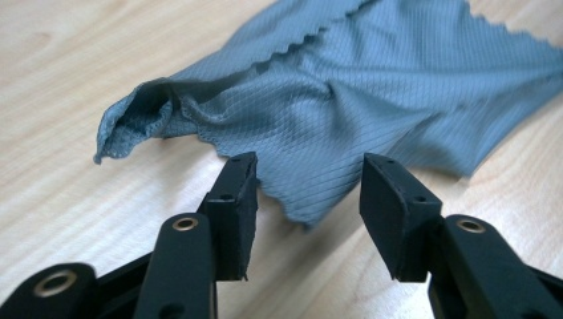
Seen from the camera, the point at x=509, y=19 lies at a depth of 195 mm.
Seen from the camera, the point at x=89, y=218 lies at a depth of 125 mm.
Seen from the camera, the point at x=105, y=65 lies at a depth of 164 mm.
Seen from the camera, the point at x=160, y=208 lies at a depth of 128 mm.
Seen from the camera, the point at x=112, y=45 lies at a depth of 172 mm.
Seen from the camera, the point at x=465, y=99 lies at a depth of 149 mm.
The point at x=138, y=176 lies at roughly 134 mm from the camera.
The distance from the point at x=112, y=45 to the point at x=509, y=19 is 260 mm.
